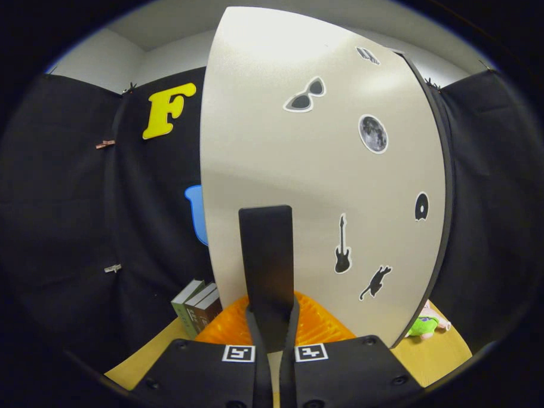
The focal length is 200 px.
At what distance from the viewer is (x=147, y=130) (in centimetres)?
70.3

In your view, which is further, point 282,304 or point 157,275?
point 157,275

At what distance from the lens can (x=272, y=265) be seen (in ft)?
0.355

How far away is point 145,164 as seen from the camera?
0.721m

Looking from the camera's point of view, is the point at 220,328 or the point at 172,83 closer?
the point at 220,328

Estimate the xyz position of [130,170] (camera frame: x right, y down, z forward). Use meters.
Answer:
(-0.645, -0.182, 0.712)

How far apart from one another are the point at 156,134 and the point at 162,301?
91.4 centimetres

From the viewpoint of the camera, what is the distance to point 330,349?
0.192 feet

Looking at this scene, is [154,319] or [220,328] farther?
[154,319]

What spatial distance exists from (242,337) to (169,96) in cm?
100.8

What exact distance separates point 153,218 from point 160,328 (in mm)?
675

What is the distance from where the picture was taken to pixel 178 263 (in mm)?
751

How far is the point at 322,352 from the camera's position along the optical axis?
58mm

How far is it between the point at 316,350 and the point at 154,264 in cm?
92.5

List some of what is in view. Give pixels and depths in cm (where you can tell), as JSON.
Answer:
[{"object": "toy", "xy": [424, 326]}, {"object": "basket", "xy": [310, 326], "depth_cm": 8.7}, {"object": "cabinet door", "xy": [307, 186]}, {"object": "tabletop", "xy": [436, 353]}]

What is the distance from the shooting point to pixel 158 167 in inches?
28.52

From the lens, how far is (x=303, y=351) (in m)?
0.060

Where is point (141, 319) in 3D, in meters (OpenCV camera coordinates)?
(-0.685, 0.676, 0.664)
